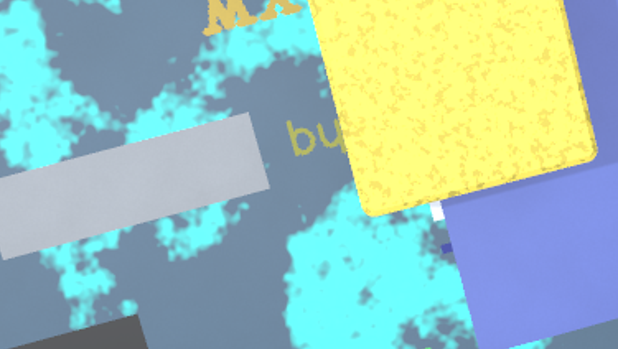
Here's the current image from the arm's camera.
Input: At what distance from the camera does the surface at <33, 249> appear (centimeters)? A rough figure will do.
Output: about 29 cm
Input: what is distance of the sponge near <435, 0> to the camera
Use centimeters. A rough figure will do.
Output: about 25 cm
Input: What's the depth of the surface at <450, 244> in this frame (centimeters)? A rough figure will do.
Output: about 28 cm
Input: How far back from the lens is the surface at <384, 89> (centimeters)? A rough figure will do.
Output: about 26 cm
Input: Tell me how far it is between the sponge near <435, 0> and the surface at <384, 89>. Use centimeters. A rough figure will do.
Output: about 3 cm
Input: How far is the surface at <305, 346> from where the picture was taken (centimeters)? A rough figure will do.
Output: about 29 cm
